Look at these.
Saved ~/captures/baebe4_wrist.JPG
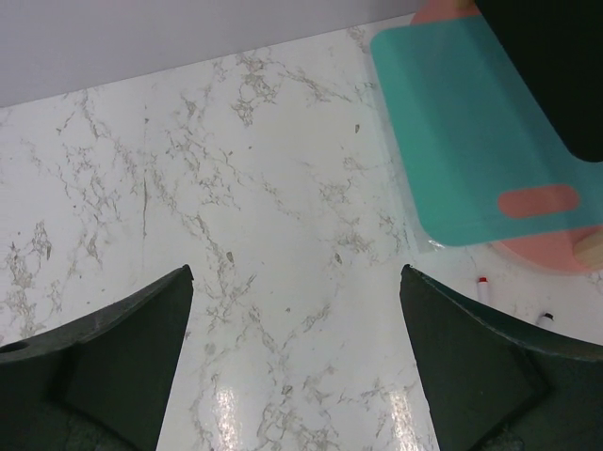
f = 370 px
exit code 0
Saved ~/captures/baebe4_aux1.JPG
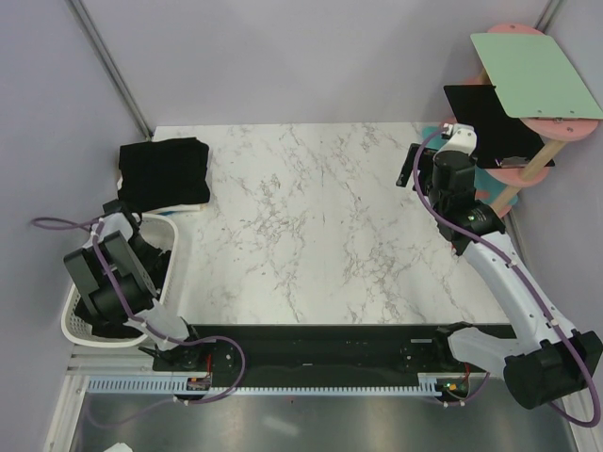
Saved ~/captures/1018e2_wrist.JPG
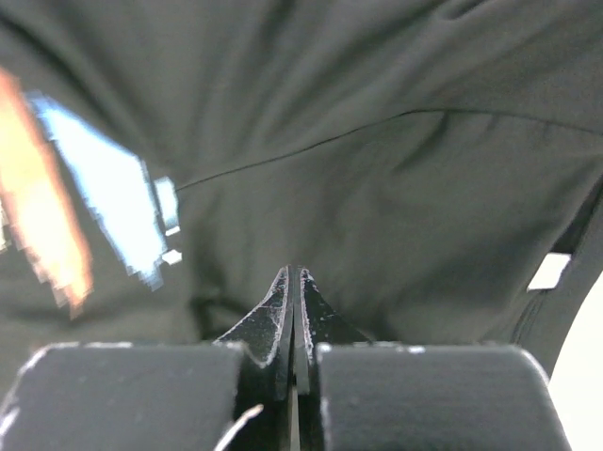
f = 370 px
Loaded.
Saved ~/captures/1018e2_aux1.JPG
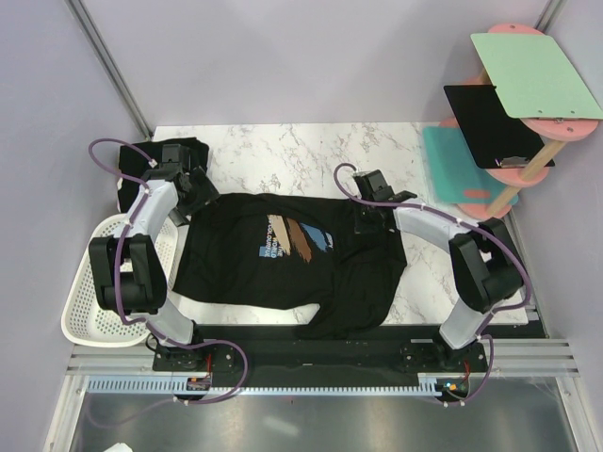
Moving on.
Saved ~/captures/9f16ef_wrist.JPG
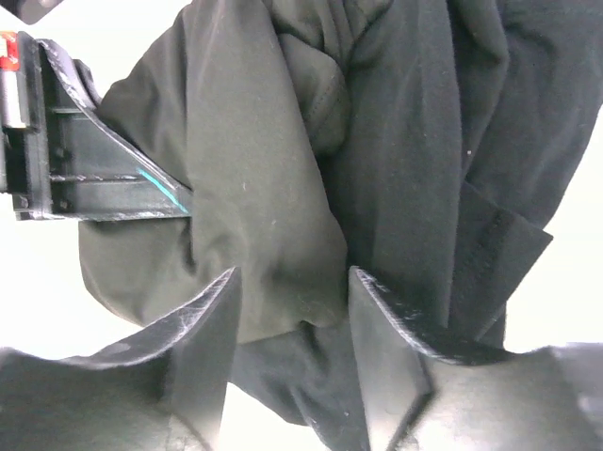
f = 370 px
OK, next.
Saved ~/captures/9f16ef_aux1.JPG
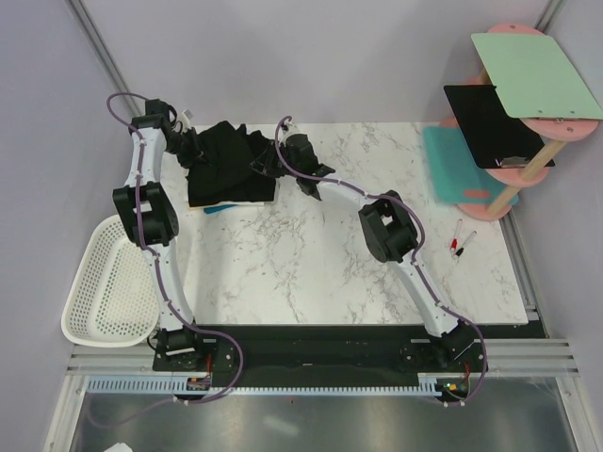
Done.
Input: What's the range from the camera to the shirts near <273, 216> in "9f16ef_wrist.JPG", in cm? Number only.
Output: 15.1
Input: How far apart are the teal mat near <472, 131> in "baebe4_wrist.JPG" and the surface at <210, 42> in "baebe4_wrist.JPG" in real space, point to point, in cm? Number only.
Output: 38.0
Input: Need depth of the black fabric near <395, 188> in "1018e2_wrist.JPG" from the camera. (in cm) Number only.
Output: 17.2
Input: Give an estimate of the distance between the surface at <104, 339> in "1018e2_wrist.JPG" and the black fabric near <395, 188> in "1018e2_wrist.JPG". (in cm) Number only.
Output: 19.9
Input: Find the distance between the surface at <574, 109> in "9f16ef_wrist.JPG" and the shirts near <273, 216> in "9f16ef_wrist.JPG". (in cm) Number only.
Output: 13.3
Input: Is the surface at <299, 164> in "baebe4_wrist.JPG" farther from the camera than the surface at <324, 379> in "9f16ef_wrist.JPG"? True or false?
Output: True
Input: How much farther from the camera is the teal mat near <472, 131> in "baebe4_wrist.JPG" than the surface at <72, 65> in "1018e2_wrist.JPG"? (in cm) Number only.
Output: 23.4
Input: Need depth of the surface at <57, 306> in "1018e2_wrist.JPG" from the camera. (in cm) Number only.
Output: 23.0
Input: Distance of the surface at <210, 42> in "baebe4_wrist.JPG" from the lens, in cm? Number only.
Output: 53.0
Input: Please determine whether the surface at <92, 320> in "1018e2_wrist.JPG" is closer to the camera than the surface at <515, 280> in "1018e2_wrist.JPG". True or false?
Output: False
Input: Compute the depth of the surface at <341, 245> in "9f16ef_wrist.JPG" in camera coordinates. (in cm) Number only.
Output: 14.5
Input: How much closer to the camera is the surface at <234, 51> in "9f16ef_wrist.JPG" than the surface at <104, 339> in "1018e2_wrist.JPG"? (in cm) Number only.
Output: 8.6
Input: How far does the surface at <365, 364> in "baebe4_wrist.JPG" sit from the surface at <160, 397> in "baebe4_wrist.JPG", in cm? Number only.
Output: 29.9
